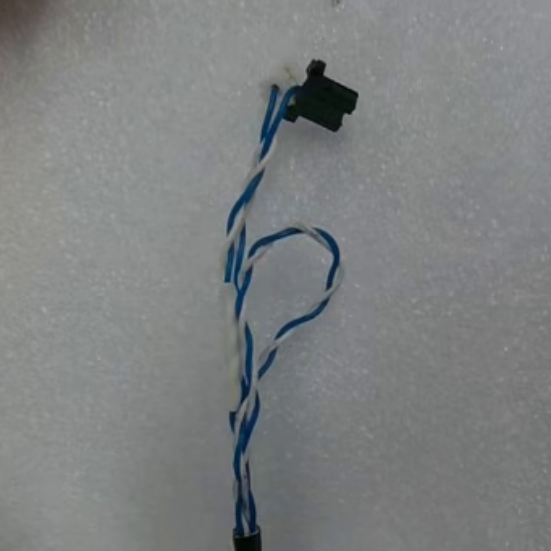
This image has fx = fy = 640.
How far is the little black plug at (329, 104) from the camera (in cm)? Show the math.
Actual span ≈ 1.0 cm
Edges: (298, 87), (348, 114)
Span in pixels = √((348 − 298)² + (114 − 87)²) = 57 px
Distance from the camera = focal length × actual span / span in pixels = 640 × 1.0 / 57 = 11.2 cm
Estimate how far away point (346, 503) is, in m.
0.124
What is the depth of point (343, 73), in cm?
11.9
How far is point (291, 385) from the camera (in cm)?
12.3
